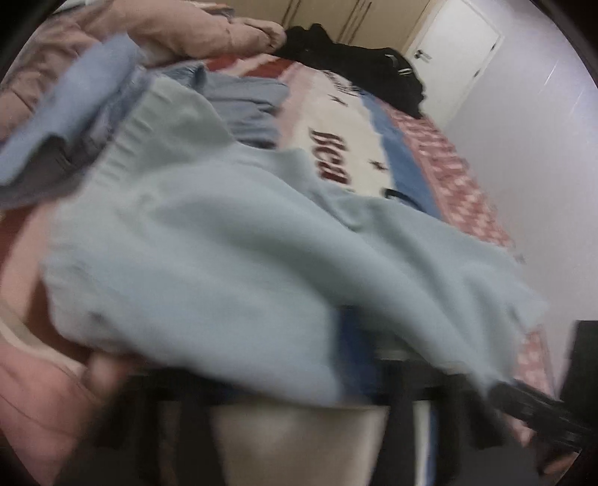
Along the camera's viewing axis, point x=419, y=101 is 609 mm out.
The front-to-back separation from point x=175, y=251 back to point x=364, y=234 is 63 mm.
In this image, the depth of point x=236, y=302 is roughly 97 mm.
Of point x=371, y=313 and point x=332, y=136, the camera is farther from point x=332, y=136.
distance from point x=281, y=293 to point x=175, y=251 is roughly 56 mm
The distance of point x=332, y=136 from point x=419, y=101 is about 642 mm.
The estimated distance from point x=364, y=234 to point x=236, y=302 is 106 mm.
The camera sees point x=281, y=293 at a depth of 109 mm.
